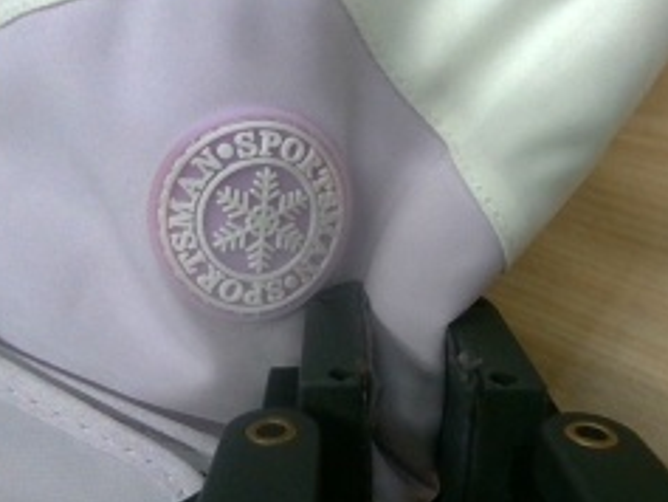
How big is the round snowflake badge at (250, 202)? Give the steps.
Actual span ~ 2.8 cm
Edges: (250, 119), (250, 314)
Apparent span = 314 - 119 = 195 px
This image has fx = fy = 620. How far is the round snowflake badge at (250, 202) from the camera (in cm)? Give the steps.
Depth = focal length * actual span / apparent span = 620 * 2.8 / 195 = 8.9 cm
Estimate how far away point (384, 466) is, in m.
0.10
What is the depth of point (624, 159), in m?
0.16
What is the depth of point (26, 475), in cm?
8.7
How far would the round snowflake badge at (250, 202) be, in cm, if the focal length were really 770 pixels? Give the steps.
Depth = focal length * actual span / apparent span = 770 * 2.8 / 195 = 11.1 cm
